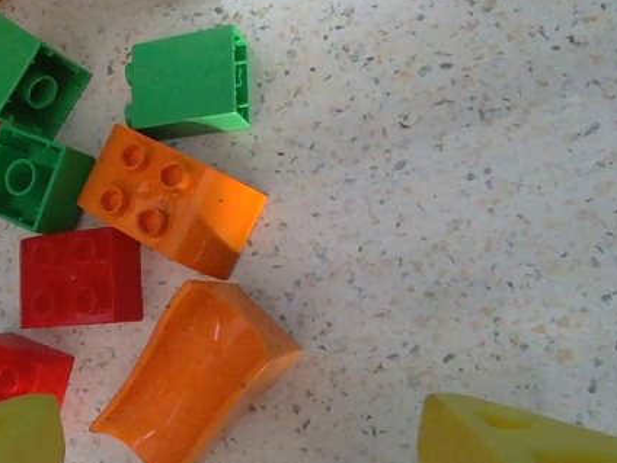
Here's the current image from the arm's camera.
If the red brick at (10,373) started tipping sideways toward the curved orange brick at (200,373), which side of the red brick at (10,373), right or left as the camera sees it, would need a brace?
Right
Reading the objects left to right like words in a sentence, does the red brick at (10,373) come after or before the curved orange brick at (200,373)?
Before
